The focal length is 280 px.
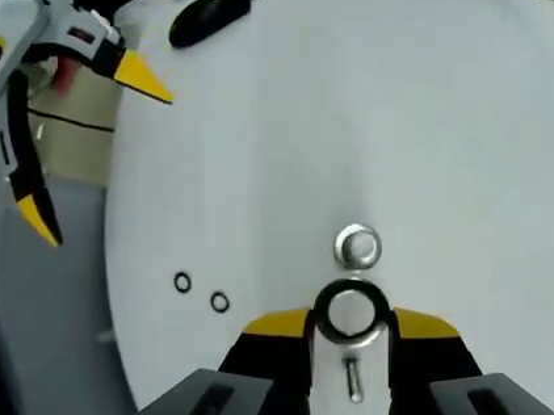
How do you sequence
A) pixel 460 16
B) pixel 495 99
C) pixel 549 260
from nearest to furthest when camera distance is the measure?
pixel 549 260
pixel 495 99
pixel 460 16

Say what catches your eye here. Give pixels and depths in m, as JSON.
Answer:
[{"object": "washer", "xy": [353, 311], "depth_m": 0.205}]

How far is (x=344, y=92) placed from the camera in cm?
24.0

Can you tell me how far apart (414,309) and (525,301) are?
116 mm

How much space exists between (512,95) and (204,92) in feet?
1.108

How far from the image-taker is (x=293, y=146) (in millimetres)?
241

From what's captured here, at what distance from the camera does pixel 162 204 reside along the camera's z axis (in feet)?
0.851

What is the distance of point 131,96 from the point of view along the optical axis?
30.1 centimetres

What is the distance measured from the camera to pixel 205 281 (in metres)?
0.236

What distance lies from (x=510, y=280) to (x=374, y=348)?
0.136 meters

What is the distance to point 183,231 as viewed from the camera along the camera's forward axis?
249 mm

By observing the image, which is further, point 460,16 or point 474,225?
point 460,16

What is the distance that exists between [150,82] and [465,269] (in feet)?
0.917

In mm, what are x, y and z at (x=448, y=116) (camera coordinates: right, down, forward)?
(157, -86, 215)

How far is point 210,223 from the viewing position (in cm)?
24.4

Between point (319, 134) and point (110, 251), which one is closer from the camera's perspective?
point (319, 134)

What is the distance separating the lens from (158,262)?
25.0 centimetres

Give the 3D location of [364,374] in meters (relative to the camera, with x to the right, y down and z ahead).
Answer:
(0.064, 0.141, 0.194)
